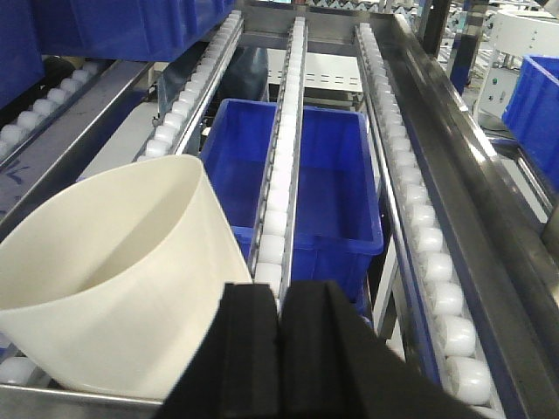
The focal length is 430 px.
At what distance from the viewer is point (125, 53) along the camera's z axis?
577 millimetres

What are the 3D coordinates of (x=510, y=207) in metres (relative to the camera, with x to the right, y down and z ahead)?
(0.215, 0.012, 0.406)

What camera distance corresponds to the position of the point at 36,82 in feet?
1.846

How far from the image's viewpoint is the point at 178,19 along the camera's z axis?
1.945 ft

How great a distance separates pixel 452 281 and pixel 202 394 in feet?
1.116

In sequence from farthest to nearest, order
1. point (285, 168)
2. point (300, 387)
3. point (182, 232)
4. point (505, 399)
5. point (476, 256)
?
1. point (285, 168)
2. point (476, 256)
3. point (505, 399)
4. point (182, 232)
5. point (300, 387)

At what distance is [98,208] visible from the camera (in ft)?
0.984

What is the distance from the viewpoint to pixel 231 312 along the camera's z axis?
97mm

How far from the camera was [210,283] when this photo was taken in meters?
0.251

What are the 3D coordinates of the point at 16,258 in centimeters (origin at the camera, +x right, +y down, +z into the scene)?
(-15.4, 3.8, 25.9)

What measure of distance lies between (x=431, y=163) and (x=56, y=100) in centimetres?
46.3

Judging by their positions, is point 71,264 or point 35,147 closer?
point 71,264

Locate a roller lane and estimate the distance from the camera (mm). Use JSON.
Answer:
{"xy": [280, 184], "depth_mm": 445}

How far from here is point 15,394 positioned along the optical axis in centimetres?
25.8

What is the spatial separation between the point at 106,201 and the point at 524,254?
0.325 m

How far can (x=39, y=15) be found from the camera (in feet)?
1.846

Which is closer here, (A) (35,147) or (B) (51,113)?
(A) (35,147)

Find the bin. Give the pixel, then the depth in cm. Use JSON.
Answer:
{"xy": [123, 279], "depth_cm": 20.8}
